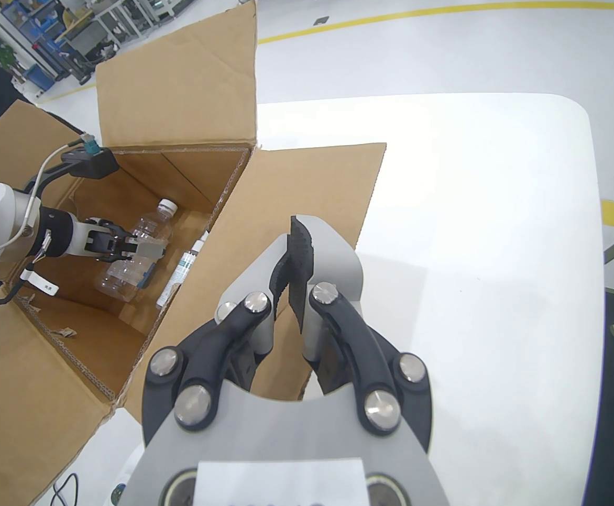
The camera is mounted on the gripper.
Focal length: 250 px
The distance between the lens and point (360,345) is 0.07 metres.
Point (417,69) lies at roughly 1.34 metres from the camera.
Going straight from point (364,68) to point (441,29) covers 0.55 metres.
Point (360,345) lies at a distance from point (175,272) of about 0.35 metres.
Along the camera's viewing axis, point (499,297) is 0.26 metres out.
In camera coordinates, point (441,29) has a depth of 1.43 metres.
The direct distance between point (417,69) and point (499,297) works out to 1.59 metres.
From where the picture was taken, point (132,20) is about 3.34 metres away.
